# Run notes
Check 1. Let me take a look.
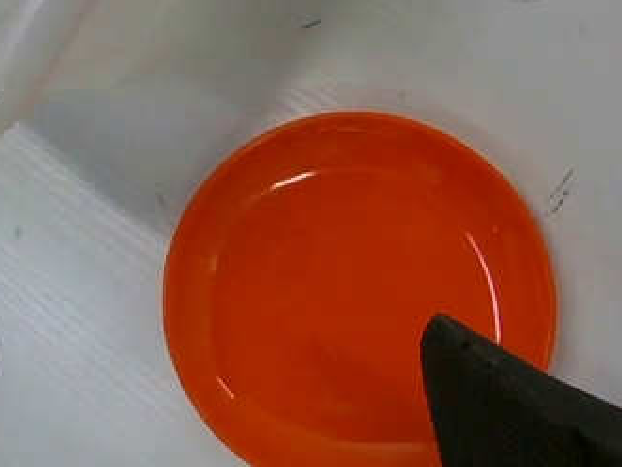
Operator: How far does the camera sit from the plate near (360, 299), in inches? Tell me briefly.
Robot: The plate near (360, 299) sits about 11.8 inches away.
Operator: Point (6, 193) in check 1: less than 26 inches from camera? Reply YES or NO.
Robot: YES
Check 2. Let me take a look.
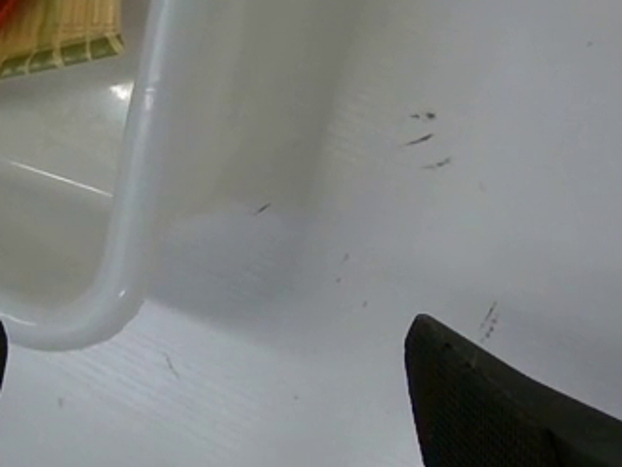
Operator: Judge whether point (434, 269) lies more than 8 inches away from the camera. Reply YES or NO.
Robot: YES
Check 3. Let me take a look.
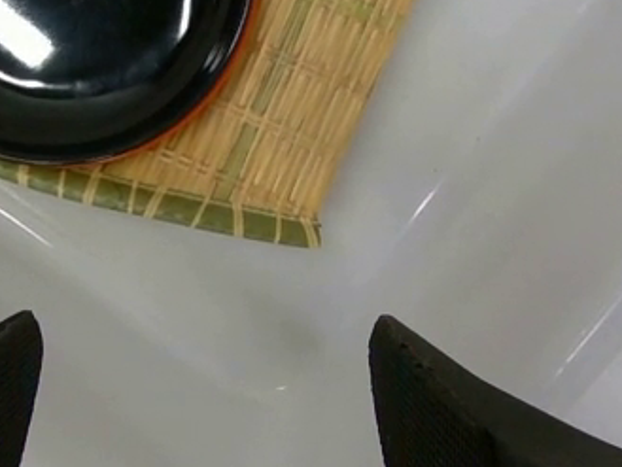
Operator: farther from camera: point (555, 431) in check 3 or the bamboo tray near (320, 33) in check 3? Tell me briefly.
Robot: The bamboo tray near (320, 33) in check 3 is more distant.
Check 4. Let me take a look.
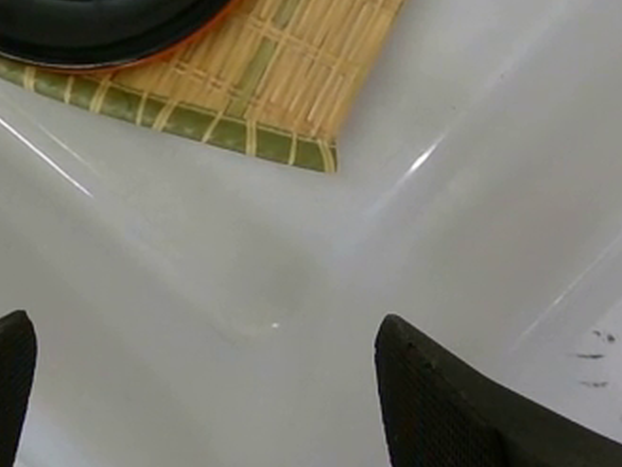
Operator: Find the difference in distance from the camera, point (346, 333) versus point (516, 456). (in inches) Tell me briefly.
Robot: My estimate is 9.8 inches.
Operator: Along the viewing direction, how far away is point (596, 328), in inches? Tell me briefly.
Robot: Close to 13.1 inches.
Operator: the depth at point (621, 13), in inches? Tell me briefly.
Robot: It's roughly 11.8 inches from the lens.
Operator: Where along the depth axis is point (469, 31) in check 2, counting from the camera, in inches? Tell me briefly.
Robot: It's 13.2 inches away.
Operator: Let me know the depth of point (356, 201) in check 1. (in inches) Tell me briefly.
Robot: It's about 11.7 inches away.
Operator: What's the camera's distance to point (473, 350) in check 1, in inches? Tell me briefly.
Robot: 4.9 inches, roughly.
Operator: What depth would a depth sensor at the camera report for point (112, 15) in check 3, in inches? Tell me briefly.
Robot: Roughly 10.6 inches from the viewpoint.
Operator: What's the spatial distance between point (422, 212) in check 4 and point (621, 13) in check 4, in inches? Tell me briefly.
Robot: Roughly 4.2 inches.
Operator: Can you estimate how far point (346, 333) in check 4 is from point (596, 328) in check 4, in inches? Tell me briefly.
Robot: Straight line: 4.2 inches.
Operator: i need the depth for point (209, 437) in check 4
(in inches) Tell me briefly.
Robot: Its depth is about 9.7 inches.
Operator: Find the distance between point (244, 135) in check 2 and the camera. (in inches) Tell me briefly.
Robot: Somewhere near 14.2 inches.
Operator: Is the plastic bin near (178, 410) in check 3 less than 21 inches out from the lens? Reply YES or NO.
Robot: YES
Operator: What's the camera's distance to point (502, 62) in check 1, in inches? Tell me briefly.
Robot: Roughly 11.5 inches.
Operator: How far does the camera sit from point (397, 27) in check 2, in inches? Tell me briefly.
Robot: About 13.5 inches from the camera.
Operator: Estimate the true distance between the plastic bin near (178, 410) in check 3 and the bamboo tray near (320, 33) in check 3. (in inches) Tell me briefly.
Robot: 6.7 inches or so.
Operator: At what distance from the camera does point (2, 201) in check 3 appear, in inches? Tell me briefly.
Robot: 12.2 inches.
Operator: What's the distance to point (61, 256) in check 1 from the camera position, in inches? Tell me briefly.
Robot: 12.8 inches.
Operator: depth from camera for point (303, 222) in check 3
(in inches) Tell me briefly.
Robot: 11.7 inches or so.
